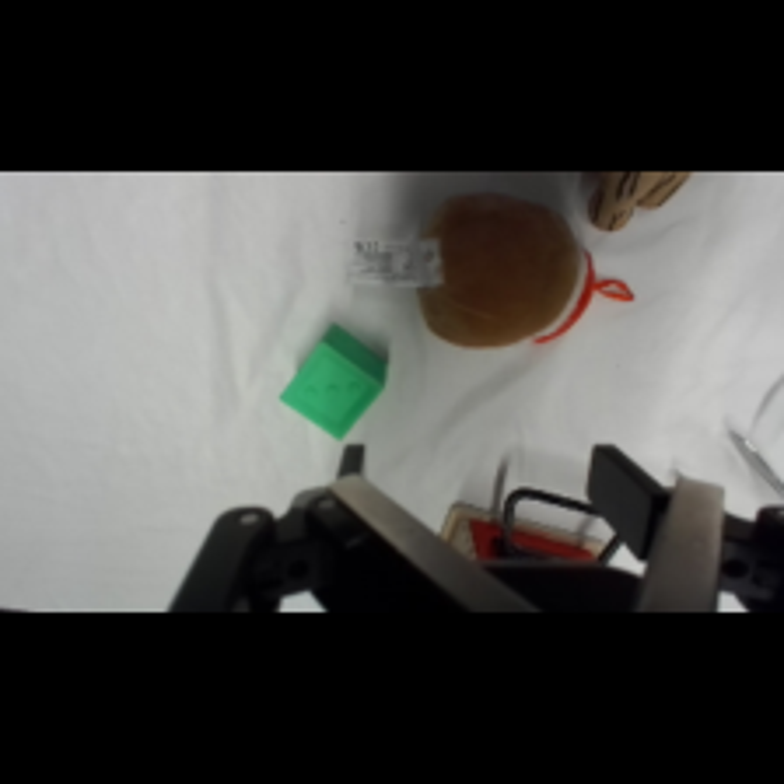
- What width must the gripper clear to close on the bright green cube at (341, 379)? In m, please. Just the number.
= 0.052
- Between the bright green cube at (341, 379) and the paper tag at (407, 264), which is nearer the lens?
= paper tag
